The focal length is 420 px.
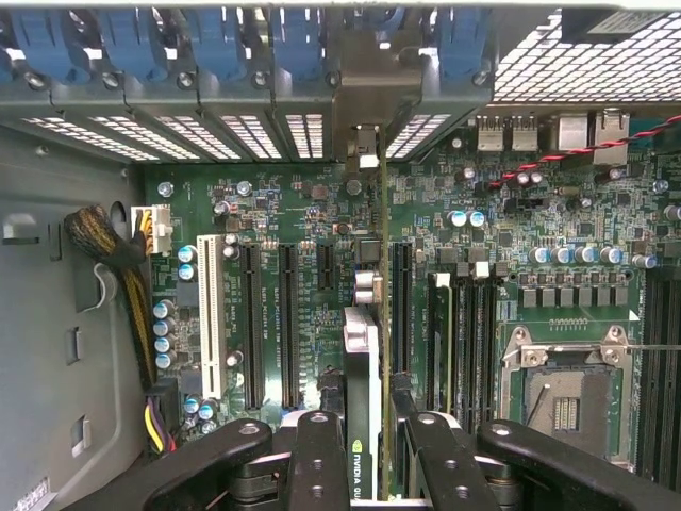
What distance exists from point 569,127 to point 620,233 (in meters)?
0.07

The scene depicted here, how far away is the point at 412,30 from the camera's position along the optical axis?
0.364 feet

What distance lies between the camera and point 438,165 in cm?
22.6

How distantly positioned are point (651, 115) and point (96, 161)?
26.6 cm

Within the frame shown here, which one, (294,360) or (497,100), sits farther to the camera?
(294,360)

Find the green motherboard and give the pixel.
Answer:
(309, 201)

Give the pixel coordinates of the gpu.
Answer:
(362, 409)

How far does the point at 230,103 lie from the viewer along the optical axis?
0.12 metres

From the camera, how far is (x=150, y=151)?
186mm

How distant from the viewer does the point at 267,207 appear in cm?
22.5

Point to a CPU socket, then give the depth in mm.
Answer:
[563, 393], 236 mm

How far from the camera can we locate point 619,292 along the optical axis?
228mm

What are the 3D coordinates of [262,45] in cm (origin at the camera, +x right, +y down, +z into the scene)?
(-2.1, -5.8, 11.2)

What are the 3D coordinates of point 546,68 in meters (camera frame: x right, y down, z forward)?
(0.075, -0.069, 0.149)

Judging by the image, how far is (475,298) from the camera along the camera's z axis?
229 millimetres

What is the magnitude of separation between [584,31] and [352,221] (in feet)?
0.48

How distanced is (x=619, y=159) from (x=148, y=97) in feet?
0.68

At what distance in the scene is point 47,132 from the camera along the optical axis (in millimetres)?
139

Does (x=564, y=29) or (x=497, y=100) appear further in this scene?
(x=497, y=100)

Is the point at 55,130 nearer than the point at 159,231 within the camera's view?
Yes
